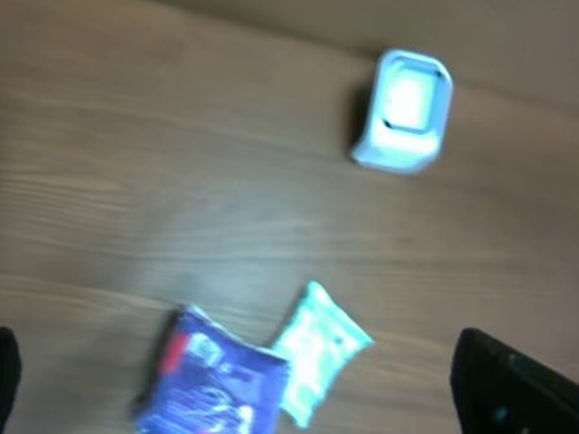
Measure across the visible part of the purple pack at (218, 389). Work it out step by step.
Real size ~ 12.0 cm
Endpoints: (159, 366), (277, 413)
Apparent size = sqrt((277 - 159)**2 + (413 - 366)**2) = 127 px
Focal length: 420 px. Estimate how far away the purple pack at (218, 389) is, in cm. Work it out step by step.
Distance from the camera = focal length * real size / apparent size = 420 * 12.0 / 127 = 39.7 cm
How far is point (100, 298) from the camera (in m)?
0.450
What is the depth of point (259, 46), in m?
0.560
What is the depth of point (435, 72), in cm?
49.7
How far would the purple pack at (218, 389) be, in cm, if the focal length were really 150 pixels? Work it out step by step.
Distance from the camera = focal length * real size / apparent size = 150 * 12.0 / 127 = 14.2 cm
